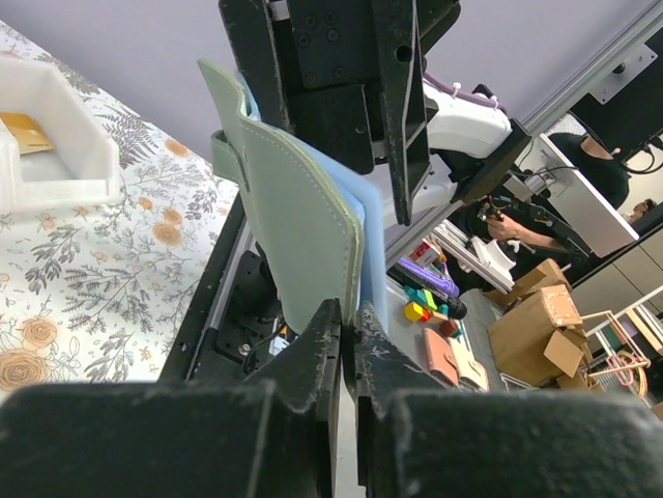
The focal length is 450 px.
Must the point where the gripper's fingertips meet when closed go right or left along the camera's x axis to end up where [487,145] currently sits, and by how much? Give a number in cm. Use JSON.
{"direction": "right", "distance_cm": 17.8}

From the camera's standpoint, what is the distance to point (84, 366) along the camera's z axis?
41.7 centimetres

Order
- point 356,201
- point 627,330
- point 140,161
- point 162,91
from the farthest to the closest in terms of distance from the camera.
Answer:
point 627,330, point 162,91, point 140,161, point 356,201

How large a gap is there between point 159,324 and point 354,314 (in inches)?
16.87

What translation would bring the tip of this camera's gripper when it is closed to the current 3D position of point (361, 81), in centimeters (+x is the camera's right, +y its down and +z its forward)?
(1.0, -10.6, 7.9)

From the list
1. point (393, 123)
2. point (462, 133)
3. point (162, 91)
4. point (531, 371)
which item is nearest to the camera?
point (393, 123)

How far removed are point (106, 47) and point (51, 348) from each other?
524 millimetres

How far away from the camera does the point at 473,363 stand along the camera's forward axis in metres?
0.922

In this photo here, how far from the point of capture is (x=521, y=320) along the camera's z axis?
3181 mm

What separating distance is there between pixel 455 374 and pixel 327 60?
741 millimetres

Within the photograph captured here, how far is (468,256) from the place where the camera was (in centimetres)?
139.1

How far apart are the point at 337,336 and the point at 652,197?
5124 millimetres

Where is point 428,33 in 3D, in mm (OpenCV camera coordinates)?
(69, -153, 314)

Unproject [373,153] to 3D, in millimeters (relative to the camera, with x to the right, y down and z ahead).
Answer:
(24, -53, 249)

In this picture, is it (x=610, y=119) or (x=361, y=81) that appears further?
(x=610, y=119)

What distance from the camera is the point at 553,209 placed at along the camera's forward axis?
1.067 meters

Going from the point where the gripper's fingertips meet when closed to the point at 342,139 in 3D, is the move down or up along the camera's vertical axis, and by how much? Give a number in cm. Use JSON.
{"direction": "up", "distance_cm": 8.0}

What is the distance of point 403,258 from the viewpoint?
3.304 ft

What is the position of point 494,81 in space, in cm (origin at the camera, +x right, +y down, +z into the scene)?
(27.4, -28.0, 73.3)

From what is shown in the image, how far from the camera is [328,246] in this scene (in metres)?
0.137

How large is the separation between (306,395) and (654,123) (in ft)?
3.196

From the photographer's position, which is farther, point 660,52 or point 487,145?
point 660,52

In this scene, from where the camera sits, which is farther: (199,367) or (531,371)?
(531,371)

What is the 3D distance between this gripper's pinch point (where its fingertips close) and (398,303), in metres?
0.773

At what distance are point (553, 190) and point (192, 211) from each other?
0.811 m

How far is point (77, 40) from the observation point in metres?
0.715

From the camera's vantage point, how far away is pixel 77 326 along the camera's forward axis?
439 millimetres
